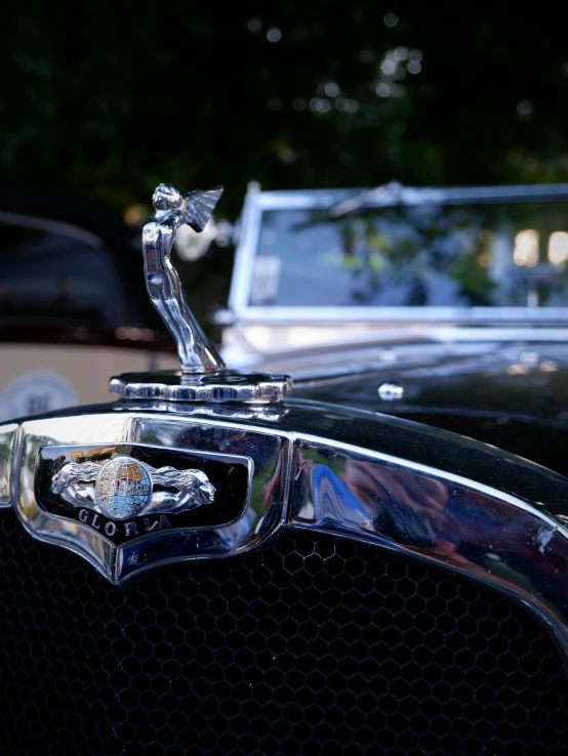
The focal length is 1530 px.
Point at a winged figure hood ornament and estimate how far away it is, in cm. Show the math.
Pixel: (180, 317)
Edge pixels: (160, 183), (205, 399)
Size in pixels = √((205 − 160)² + (399 − 183)²) = 221 px
Actual size ≈ 12.9 cm
Distance from the camera = focal length × actual size / size in pixels = 1530 × 12.9 / 221 = 89.3 cm
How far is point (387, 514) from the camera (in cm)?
81.5
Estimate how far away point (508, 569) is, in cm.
80.1
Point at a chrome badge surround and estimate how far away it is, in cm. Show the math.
Pixel: (160, 511)
Edge pixels: (14, 487), (285, 493)
Size in pixels = √((285 − 14)² + (493 − 487)²) = 271 px
Actual size ≈ 14.8 cm
Distance from the camera = focal length × actual size / size in pixels = 1530 × 14.8 / 271 = 83.6 cm
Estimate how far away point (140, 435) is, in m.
0.843
